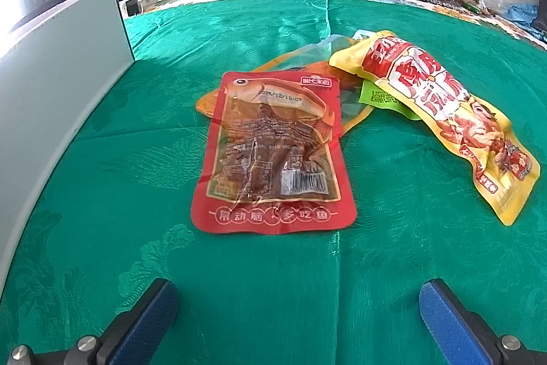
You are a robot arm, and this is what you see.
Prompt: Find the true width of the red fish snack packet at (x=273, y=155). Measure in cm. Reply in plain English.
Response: The real width of the red fish snack packet at (x=273, y=155) is roughly 7.1 centimeters.

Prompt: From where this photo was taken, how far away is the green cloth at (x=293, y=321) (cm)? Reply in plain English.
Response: The depth of the green cloth at (x=293, y=321) is 10.5 centimeters.

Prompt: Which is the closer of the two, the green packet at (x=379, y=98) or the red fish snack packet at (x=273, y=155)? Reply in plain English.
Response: For the green packet at (x=379, y=98) versus the red fish snack packet at (x=273, y=155), closer to the camera is the red fish snack packet.

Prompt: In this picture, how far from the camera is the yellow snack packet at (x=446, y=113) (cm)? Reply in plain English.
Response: The z-distance from the camera to the yellow snack packet at (x=446, y=113) is 14.8 centimeters.

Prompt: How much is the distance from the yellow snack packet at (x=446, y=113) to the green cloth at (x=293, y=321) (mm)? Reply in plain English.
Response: Straight-line distance, the yellow snack packet at (x=446, y=113) to the green cloth at (x=293, y=321): 141 millimeters.

